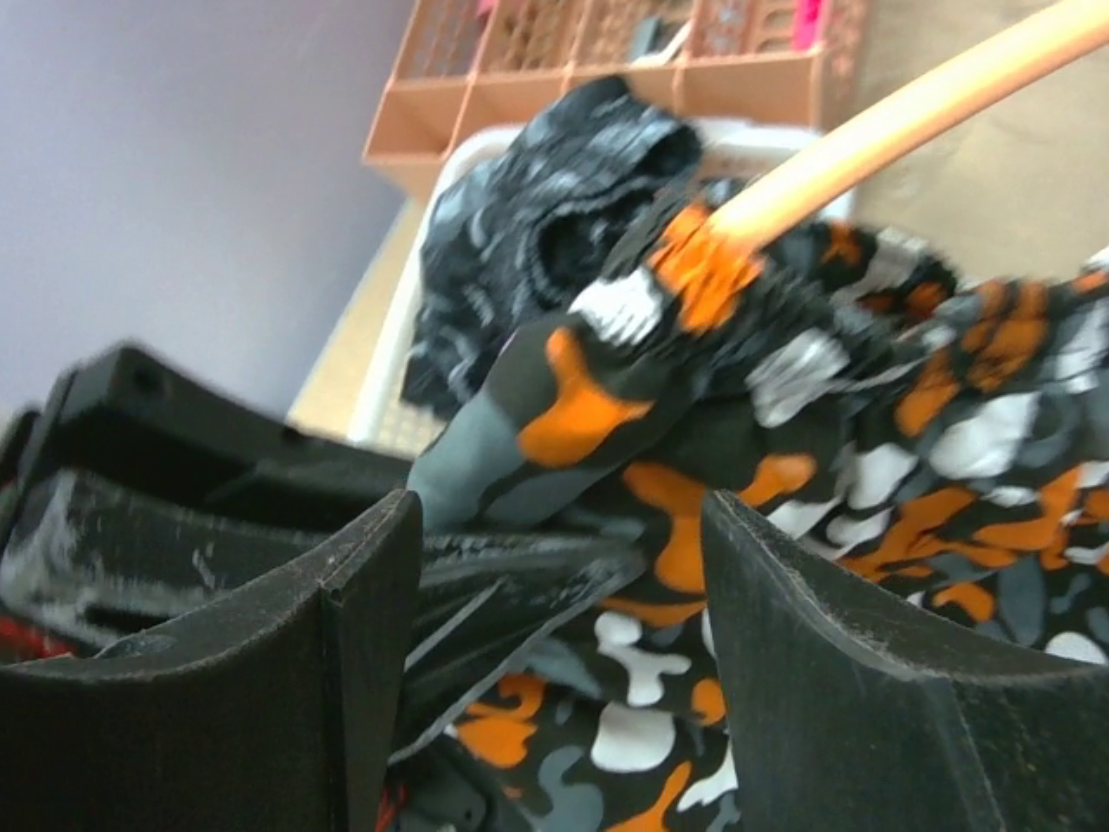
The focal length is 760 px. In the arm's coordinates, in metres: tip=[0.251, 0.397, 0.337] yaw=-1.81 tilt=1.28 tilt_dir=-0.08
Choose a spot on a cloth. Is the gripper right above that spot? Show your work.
Cloth: pixel (1005, 441)
Where the gripper would land: (615, 530)
Error right in the picture ≈ 0.083 m
Error up in the picture ≈ 0.017 m
Picture right, in the arm's axes = (cos(yaw), sin(yaw)) = (cos(-1.81), sin(-1.81)) = (-0.237, -0.972)
Picture up, in the arm's axes = (-sin(yaw), cos(yaw)) = (0.972, -0.237)
Move = error right * picture right + error up * picture up = 0.083 * (-0.237, -0.972) + 0.017 * (0.972, -0.237) = (-0.003, -0.085) m
New position = tip + move = (0.251, 0.397) + (-0.003, -0.085) = (0.248, 0.312) m
Length of the move = sqrt((-0.003)^2 + (-0.085)^2) = 0.085 m
Lined up (within 0.02 m)? 0.085 >= 0.02, so no
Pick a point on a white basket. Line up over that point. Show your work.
White basket: pixel (745, 146)
Where the gripper would land: (615, 530)
Error right in the picture ≈ 0.003 m
Error up in the picture ≈ 0.241 m
Picture right, in the arm's axes = (cos(yaw), sin(yaw)) = (cos(-1.81), sin(-1.81)) = (-0.237, -0.972)
Picture up, in the arm's axes = (-sin(yaw), cos(yaw)) = (0.972, -0.237)
Move = error right * picture right + error up * picture up = 0.003 * (-0.237, -0.972) + 0.241 * (0.972, -0.237) = (0.234, -0.060) m
New position = tip + move = (0.251, 0.397) + (0.234, -0.060) = (0.485, 0.337) m
Length of the move = sqrt(0.234^2 + (-0.060)^2) = 0.242 m
Already lined up (within 0.02 m)? 0.242 >= 0.02, so no
